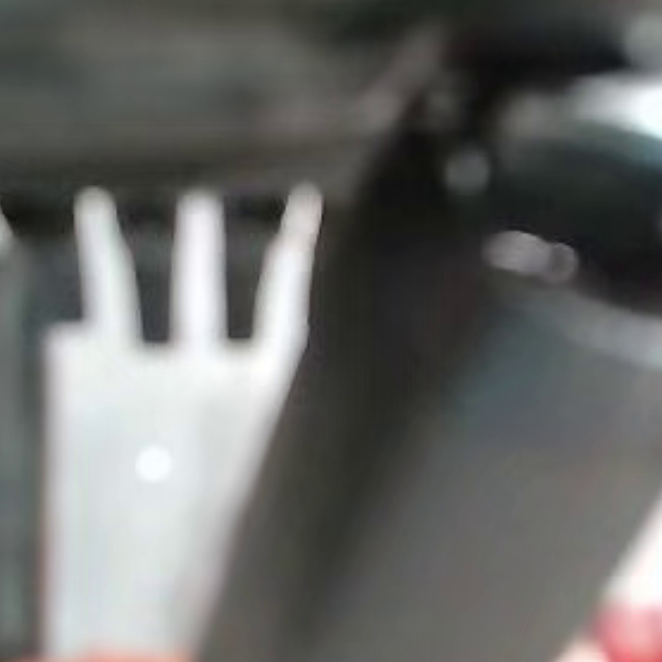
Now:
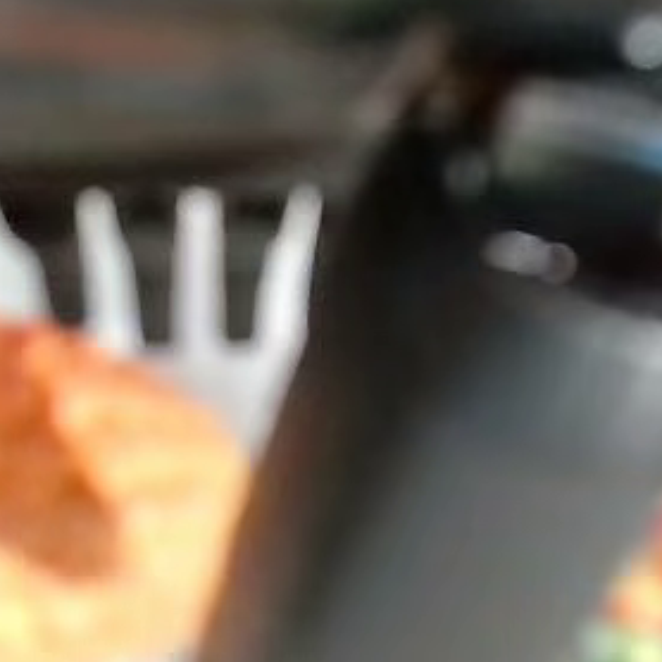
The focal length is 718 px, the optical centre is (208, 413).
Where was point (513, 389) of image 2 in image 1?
on the gripper
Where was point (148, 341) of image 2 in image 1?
on the gripper
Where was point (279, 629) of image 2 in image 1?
on the gripper
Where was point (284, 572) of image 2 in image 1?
on the gripper
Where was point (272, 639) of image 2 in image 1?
on the gripper
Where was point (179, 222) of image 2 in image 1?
on the gripper
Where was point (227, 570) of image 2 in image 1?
on the gripper
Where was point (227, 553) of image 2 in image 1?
on the gripper
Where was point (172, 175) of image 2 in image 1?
on the gripper
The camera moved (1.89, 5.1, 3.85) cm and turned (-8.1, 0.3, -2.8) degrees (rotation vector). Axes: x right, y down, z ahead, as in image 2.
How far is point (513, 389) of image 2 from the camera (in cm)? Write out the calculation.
Match in image 1: it moves with the camera, so can't triangulate
Estimated depth ≈ 4.6 cm
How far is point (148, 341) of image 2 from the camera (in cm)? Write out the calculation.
Match in image 1: it moves with the camera, so can't triangulate
Estimated depth ≈ 17.2 cm
